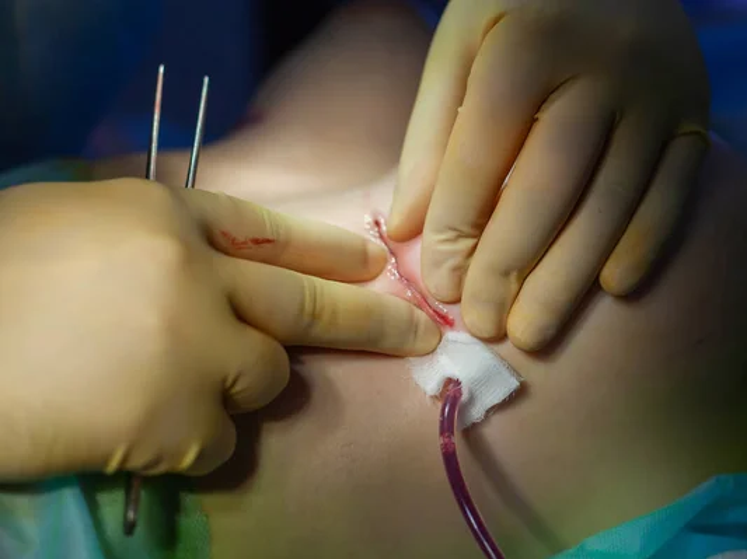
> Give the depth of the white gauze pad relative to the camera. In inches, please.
roughly 16.2 in
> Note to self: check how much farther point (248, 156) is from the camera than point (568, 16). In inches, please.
roughly 3.5 in
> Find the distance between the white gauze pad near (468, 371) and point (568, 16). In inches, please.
roughly 5.3 in
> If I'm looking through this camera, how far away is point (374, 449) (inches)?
roughly 16.4 in
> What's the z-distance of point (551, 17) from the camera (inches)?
roughly 16.7 in
